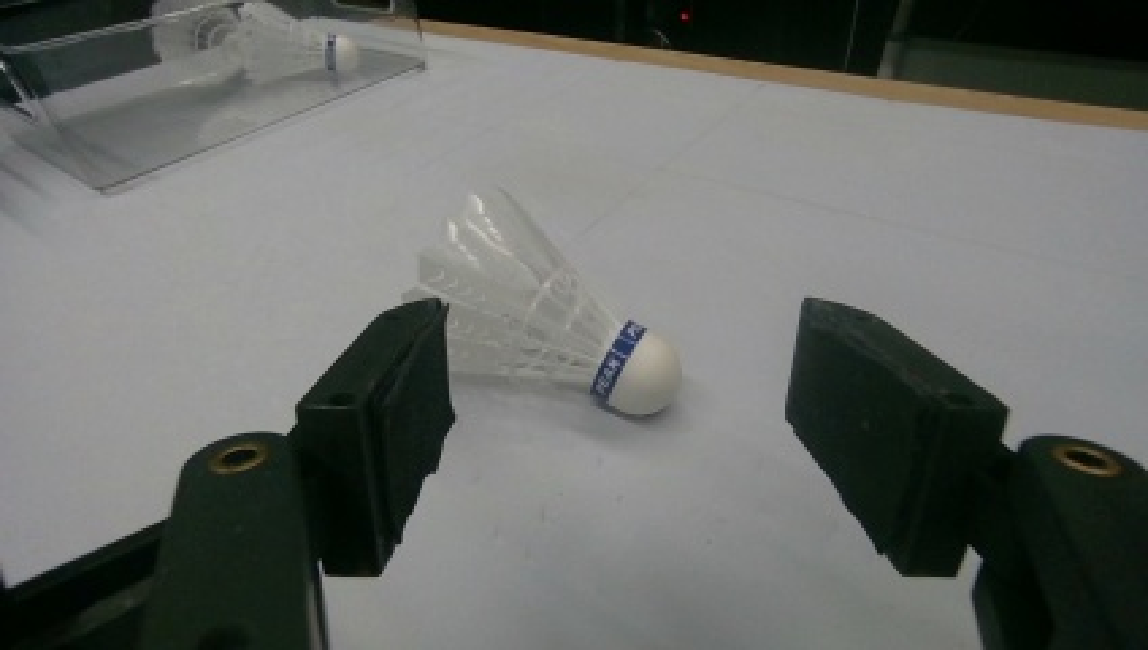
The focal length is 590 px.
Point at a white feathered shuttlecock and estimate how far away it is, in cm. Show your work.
Position in the image: (272, 47)
Edge pixels: (152, 41), (353, 41)
Span in pixels = 353 - 152 = 201 px
True span ≈ 12.2 cm
Distance = focal length · true span / span in pixels = 590 · 12.2 / 201 = 35.8 cm
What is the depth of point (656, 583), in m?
0.14
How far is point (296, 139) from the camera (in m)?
0.37
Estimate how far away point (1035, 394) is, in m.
0.18
